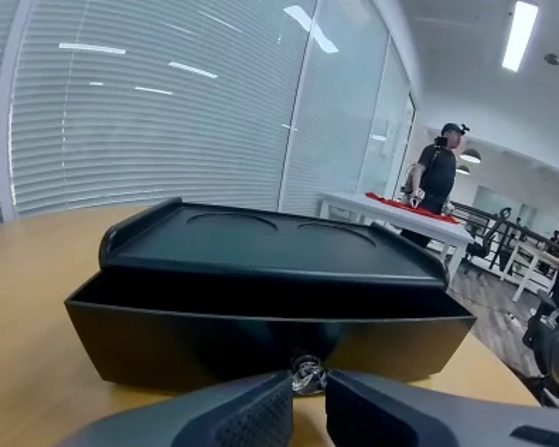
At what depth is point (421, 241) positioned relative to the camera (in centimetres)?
199.8

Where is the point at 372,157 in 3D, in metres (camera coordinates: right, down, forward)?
(0.941, -0.711, 2.105)

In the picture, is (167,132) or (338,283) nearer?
(338,283)

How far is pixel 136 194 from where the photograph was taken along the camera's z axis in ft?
2.09

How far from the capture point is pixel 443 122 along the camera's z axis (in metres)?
3.05

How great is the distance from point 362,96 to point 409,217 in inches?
41.66

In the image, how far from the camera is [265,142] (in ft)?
3.23

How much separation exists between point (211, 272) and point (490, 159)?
5936mm

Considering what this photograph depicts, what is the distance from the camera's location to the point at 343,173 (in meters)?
1.66

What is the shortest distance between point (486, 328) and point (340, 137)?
2.00m

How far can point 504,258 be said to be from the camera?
8.276ft

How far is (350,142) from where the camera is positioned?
5.297ft

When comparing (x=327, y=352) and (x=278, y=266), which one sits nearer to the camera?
(x=327, y=352)

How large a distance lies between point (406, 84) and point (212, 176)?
297.3cm

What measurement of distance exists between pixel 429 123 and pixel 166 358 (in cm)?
452.0

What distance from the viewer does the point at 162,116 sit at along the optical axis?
63.4 cm

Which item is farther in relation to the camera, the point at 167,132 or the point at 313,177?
the point at 313,177

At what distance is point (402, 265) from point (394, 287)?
0.102ft

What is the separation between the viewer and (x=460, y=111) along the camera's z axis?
2.81 metres

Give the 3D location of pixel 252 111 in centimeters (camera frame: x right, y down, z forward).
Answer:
(-11.6, -47.1, 88.1)

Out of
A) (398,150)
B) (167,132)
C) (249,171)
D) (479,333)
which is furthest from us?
(398,150)

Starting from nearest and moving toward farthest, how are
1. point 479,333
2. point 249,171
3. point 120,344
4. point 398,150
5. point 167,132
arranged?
point 120,344 → point 167,132 → point 249,171 → point 479,333 → point 398,150

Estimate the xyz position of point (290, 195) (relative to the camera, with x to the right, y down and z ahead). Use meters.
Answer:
(0.063, -0.158, 1.235)
